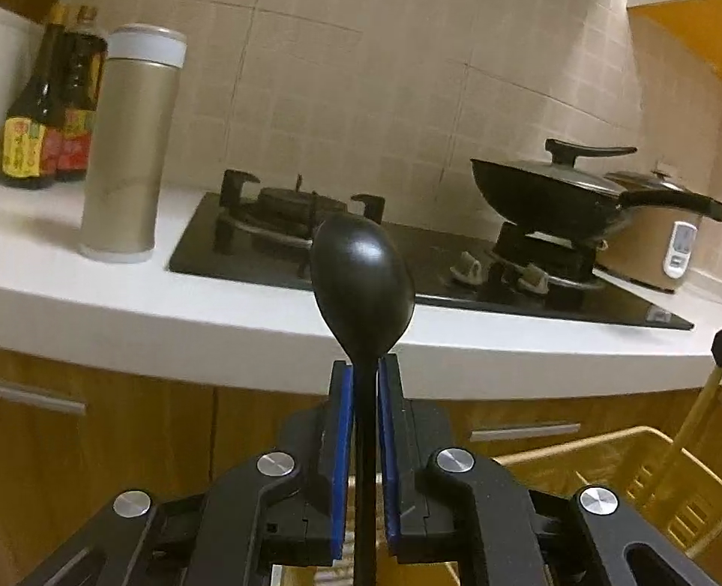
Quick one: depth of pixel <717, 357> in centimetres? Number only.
15.1
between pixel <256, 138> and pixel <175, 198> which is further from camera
pixel <256, 138>
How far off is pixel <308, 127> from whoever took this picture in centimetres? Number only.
83.5
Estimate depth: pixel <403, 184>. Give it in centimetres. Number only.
92.0
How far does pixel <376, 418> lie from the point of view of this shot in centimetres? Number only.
11.3
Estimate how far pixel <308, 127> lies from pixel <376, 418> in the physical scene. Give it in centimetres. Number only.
80.7
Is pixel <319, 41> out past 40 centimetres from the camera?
Yes
